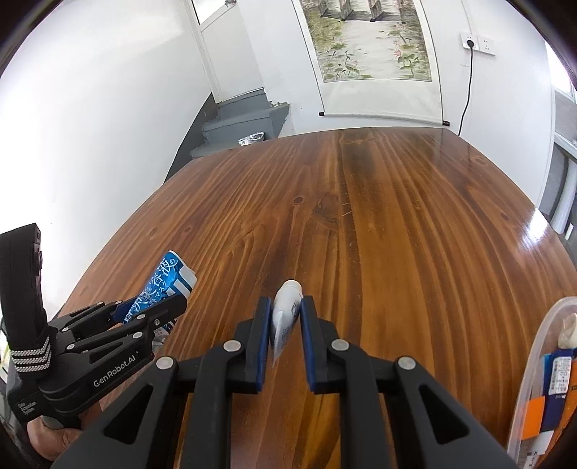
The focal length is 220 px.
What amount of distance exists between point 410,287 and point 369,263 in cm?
5.3

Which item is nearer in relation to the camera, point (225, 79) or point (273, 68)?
point (273, 68)

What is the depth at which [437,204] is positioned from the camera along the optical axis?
0.264 meters

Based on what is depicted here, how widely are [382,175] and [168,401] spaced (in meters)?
0.409

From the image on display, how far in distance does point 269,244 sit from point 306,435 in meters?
0.225

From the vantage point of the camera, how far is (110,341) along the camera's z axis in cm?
9.9

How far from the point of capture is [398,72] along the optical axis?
0.739 m

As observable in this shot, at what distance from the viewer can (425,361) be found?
13.5 centimetres

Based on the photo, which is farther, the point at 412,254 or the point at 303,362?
the point at 412,254

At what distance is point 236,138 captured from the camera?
161.2 centimetres

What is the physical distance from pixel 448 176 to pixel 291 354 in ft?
1.286

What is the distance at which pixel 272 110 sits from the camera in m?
1.279

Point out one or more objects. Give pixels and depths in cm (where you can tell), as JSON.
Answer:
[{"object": "white tube", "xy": [284, 307], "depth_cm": 11.4}, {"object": "clear plastic bin", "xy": [533, 361]}]

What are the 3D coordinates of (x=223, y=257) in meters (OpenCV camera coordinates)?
(-0.081, 0.014, 0.295)

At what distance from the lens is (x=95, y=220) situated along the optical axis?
3.915 ft

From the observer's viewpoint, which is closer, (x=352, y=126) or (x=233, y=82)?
(x=352, y=126)

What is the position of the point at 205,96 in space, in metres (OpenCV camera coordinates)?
(-0.755, -1.444, 1.682)

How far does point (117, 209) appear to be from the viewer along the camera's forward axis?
134.5cm
